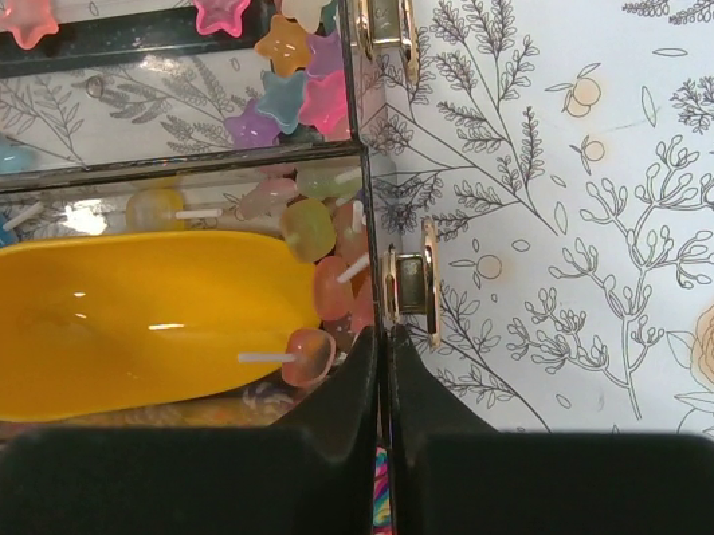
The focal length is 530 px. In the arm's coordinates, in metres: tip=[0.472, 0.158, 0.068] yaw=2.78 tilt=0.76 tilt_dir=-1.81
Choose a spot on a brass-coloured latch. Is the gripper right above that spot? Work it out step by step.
Brass-coloured latch: pixel (411, 275)
Spot straight below the gripper: (403, 302)
Gap right in the image: about 0.008 m
Gap up in the image: about 0.017 m
Image right, in the arm's axes = (cos(yaw), sin(yaw)) = (cos(2.78), sin(2.78)) = (-0.935, 0.354)
Image up, in the arm's axes = (-sin(yaw), cos(yaw)) = (-0.354, -0.935)
Move = gap right * image right + gap up * image up = 0.008 * (-0.935, 0.354) + 0.017 * (-0.354, -0.935) = (-0.013, -0.013) m
New position = tip + move = (0.472, 0.158) + (-0.013, -0.013) = (0.459, 0.145) m
Length of the move = sqrt((-0.013)^2 + (-0.013)^2) = 0.018 m
Lined up (within 0.02 m)? 0.018 < 0.02, so yes
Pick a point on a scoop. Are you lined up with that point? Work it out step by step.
Scoop: pixel (134, 319)
Spot straight below the gripper: (403, 302)
Gap right in the image: about -0.094 m
Gap up in the image: about -0.003 m
Image right, in the arm's axes = (cos(yaw), sin(yaw)) = (cos(2.78), sin(2.78)) = (-0.935, 0.354)
Image up, in the arm's axes = (-sin(yaw), cos(yaw)) = (-0.354, -0.935)
Move = gap right * image right + gap up * image up = -0.094 * (-0.935, 0.354) + (-0.003) * (-0.354, -0.935) = (0.089, -0.030) m
New position = tip + move = (0.472, 0.158) + (0.089, -0.030) = (0.561, 0.128) m
Length of the move = sqrt(0.089^2 + (-0.030)^2) = 0.094 m
Lined up (within 0.02 m)? 0.094 >= 0.02, so no
